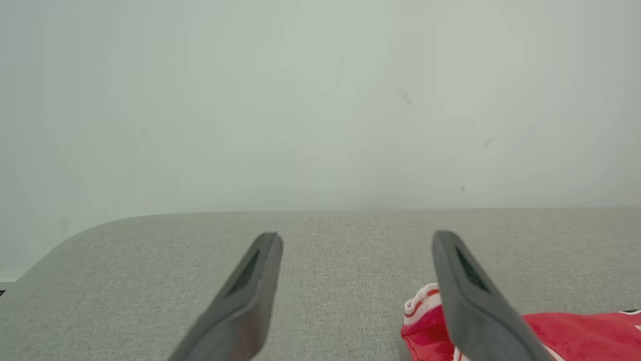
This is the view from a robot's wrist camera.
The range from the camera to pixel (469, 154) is 67 centimeters.
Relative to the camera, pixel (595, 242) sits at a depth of 35 centimeters.
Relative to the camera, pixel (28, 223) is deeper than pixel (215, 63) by 12 centimeters.
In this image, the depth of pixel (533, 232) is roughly 37 centimeters.
